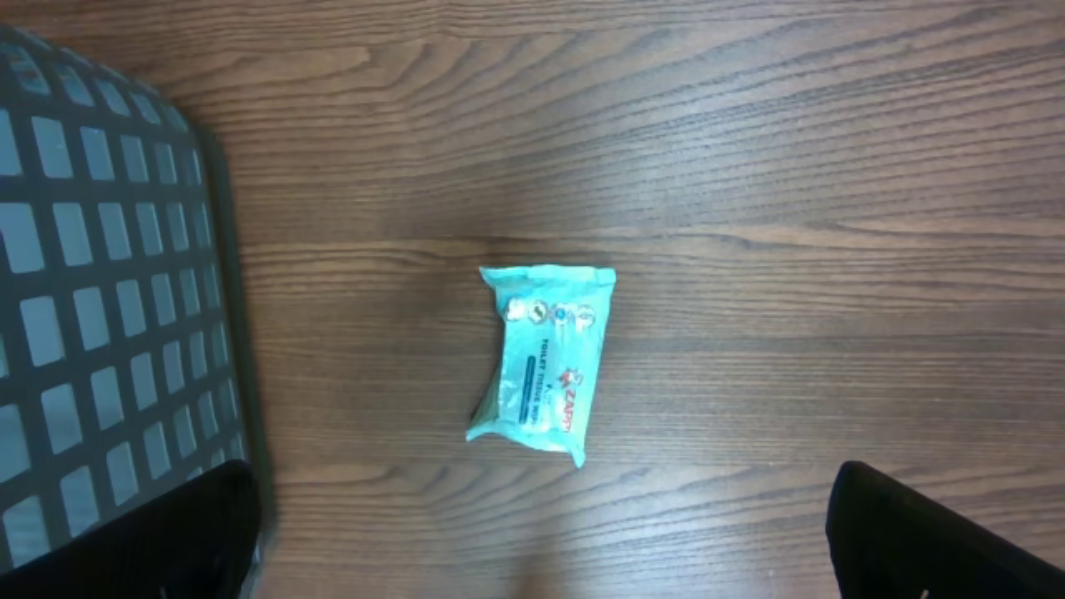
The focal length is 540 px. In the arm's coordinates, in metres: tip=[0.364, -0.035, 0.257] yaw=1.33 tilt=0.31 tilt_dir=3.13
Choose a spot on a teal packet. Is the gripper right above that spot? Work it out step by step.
Teal packet: at (553, 298)
Going straight down, the gripper lands at: (563, 292)
Gap right in the image ≈ -0.006 m
Gap up in the image ≈ -0.004 m
Image right, in the arm's axes = (cos(yaw), sin(yaw)) = (cos(1.33), sin(1.33)) = (0.238, 0.971)
Image up, in the arm's axes = (-sin(yaw), cos(yaw)) = (-0.971, 0.238)
Move = gap right × image right + gap up × image up = -0.006 × (0.238, 0.971) + (-0.004) × (-0.971, 0.238) = (0.002, -0.007) m
New position = tip + move = (0.364, -0.035) + (0.002, -0.007) = (0.366, -0.042) m
Distance to move = √(0.002² + (-0.007)²) = 0.007 m
Lined up (within 0.02 m)? 0.007 < 0.02, so yes
